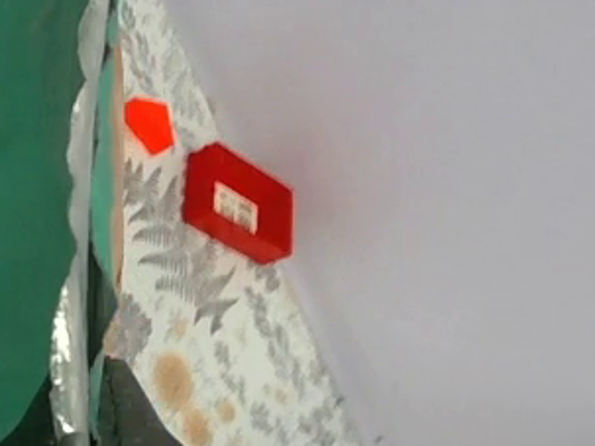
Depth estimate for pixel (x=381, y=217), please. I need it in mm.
723 mm from the camera.
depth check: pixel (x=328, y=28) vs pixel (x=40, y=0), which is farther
Pixel (x=328, y=28) is more distant.
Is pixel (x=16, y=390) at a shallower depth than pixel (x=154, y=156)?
Yep.
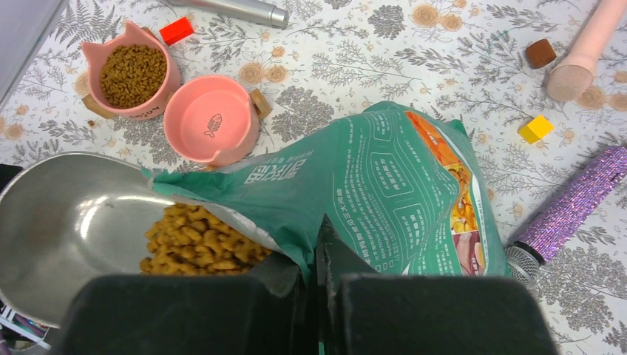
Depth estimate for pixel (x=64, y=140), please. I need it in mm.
511 mm from the camera.
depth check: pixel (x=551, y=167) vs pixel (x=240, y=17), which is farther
Pixel (x=240, y=17) is more distant.
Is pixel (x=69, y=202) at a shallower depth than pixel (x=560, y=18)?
Yep.
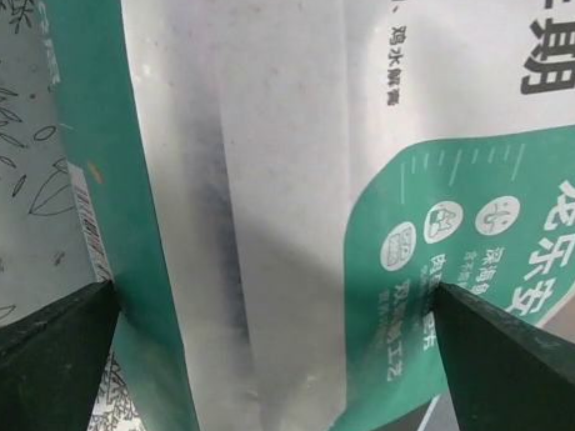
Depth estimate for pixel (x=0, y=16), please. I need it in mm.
162 mm from the camera.
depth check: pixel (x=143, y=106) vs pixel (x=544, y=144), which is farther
Pixel (x=544, y=144) is more distant.
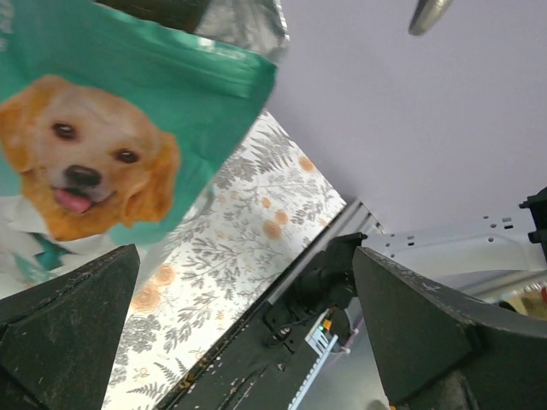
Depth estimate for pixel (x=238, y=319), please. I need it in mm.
538 mm from the camera.
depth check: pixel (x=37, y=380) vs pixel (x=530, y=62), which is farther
Pixel (x=530, y=62) is more distant.
